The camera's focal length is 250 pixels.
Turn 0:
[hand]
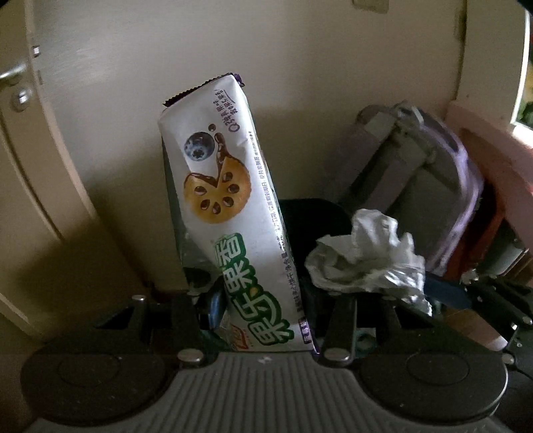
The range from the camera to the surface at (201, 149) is 129 millimetres.
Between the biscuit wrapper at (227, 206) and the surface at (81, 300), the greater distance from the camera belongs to the surface at (81, 300).
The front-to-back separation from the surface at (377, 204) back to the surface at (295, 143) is 167 millimetres.
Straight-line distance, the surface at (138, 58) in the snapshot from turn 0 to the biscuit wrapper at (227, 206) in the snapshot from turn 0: 463 millimetres.
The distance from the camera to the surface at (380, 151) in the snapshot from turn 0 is 412 millimetres.
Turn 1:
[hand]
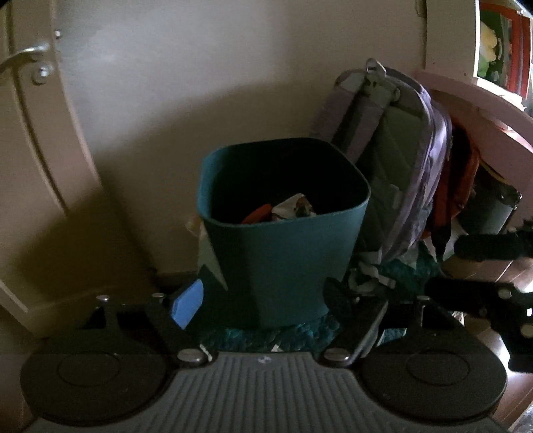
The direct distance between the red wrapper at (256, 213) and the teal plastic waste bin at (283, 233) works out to 219 millimetres.
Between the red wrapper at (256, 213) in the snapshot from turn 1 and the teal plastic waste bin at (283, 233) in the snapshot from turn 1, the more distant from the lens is the red wrapper.
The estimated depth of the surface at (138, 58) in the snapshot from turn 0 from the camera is 375 millimetres.
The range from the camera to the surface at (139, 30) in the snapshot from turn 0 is 334 millimetres.
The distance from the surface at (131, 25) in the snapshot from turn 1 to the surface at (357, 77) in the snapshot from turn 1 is 529 millimetres.
